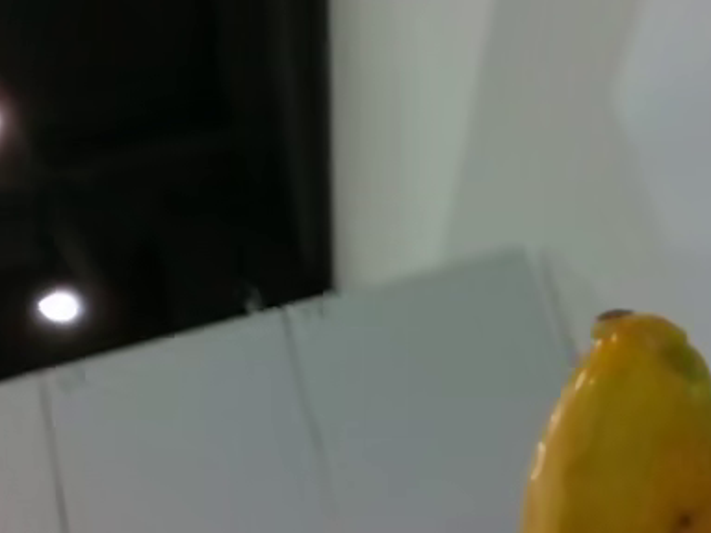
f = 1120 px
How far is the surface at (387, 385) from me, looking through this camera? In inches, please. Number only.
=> 61.3
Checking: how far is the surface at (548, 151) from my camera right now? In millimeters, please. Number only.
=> 1403
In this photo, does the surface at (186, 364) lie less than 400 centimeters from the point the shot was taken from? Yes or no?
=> Yes
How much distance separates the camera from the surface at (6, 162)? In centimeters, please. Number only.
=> 406.7
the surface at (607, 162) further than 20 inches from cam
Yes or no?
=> Yes
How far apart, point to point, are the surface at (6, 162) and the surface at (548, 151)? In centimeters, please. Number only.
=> 307.0
